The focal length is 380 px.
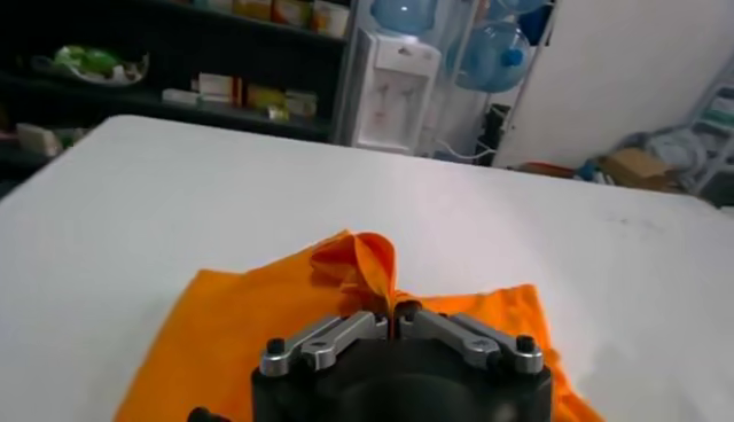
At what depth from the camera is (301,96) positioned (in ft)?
5.82

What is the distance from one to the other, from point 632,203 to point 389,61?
3.390ft

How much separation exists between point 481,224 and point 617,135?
227.1 cm

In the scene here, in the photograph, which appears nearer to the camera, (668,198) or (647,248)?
(647,248)

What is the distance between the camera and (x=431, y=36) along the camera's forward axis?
5.669ft

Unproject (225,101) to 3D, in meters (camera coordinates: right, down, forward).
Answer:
(-0.662, -0.515, 1.712)

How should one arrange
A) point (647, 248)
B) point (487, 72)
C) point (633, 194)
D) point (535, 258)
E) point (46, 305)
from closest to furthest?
point (46, 305) < point (535, 258) < point (647, 248) < point (633, 194) < point (487, 72)

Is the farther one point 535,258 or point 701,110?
point 701,110

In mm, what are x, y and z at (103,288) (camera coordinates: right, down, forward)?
(-225, 62, 314)

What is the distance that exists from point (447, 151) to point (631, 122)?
3.985 feet

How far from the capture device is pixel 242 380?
0.873 ft

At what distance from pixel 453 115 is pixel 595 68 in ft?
2.68

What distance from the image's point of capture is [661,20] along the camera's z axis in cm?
193.6

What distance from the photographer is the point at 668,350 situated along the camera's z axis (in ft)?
1.30

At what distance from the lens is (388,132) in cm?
168.5

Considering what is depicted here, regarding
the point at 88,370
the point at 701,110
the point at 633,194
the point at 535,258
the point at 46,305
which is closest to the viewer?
the point at 88,370

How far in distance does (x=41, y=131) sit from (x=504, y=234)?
195.8 cm

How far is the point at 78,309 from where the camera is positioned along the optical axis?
0.29 m

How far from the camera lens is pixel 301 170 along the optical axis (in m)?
0.57

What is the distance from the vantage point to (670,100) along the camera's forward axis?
7.236 feet

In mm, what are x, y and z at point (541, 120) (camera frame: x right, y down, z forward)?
(992, -541, 2171)

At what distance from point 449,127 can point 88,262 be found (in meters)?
1.96

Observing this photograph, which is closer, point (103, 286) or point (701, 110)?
point (103, 286)
